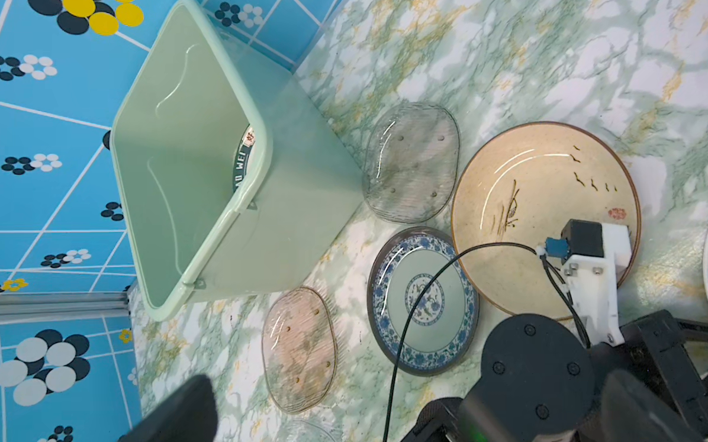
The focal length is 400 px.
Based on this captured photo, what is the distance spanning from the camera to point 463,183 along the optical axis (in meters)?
0.417

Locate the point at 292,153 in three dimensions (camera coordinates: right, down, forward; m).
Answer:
(-0.063, -0.071, 0.440)

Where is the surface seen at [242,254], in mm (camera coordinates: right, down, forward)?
(-122, 32, 479)

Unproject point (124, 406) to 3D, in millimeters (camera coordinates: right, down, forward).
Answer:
(-469, 352, 955)

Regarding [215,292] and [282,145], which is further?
[215,292]

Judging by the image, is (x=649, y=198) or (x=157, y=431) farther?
(x=649, y=198)

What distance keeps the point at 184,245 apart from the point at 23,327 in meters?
0.571

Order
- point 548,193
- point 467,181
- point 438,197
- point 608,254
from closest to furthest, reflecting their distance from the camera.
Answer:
point 608,254
point 548,193
point 467,181
point 438,197

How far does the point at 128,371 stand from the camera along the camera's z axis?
996mm

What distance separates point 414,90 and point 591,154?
243mm

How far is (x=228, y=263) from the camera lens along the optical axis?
0.475 meters

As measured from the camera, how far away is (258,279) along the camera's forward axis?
1.782 feet

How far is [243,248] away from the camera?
1.547ft

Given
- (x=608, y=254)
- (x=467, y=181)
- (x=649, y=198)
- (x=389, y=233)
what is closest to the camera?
(x=608, y=254)

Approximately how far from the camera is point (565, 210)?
1.197ft

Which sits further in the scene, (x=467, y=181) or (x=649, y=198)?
(x=467, y=181)

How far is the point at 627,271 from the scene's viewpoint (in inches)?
12.02

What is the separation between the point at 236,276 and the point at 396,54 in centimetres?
34.5

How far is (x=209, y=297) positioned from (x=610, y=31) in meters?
0.519

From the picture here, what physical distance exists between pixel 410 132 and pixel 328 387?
329 mm

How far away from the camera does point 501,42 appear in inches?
16.92

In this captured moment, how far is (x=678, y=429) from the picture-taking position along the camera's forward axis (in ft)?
0.221

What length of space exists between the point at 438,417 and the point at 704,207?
0.266 meters
